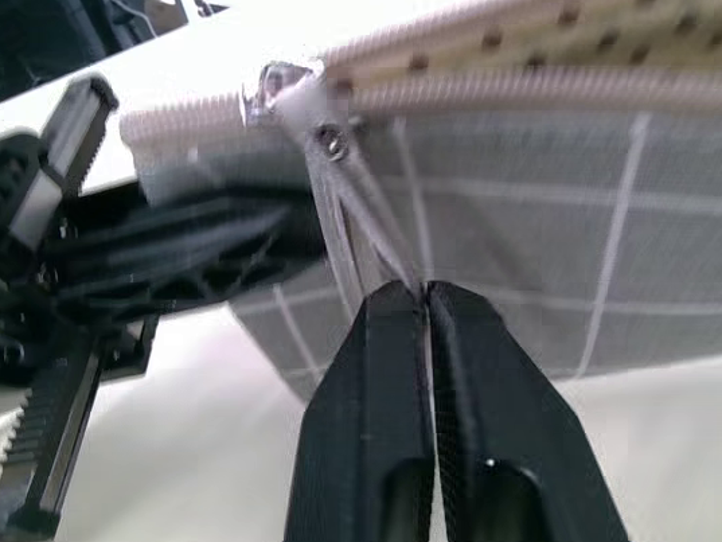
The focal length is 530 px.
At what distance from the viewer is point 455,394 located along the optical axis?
0.218 ft

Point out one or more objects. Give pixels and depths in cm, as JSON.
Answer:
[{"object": "thin zipper pull strap", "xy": [342, 201], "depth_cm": 9.3}]

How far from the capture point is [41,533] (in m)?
0.108

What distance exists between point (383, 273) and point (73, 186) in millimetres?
90

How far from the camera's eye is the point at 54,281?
0.115 meters

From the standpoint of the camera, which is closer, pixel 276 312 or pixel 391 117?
pixel 391 117

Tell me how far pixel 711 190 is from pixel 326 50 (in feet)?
0.254

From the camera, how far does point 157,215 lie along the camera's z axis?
4.53 inches

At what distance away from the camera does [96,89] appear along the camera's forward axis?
0.531ft

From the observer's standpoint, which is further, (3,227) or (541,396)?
(3,227)

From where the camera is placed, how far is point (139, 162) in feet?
0.357

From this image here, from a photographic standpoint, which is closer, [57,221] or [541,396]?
[541,396]

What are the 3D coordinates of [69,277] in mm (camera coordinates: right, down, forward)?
(-63, 1, 115)

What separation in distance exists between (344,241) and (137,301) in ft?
0.172

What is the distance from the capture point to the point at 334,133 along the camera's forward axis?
89mm

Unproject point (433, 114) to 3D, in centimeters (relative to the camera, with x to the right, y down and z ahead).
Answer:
(1.3, -2.7, 9.2)

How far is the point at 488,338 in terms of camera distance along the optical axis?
7.4 centimetres

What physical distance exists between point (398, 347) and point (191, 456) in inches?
5.89
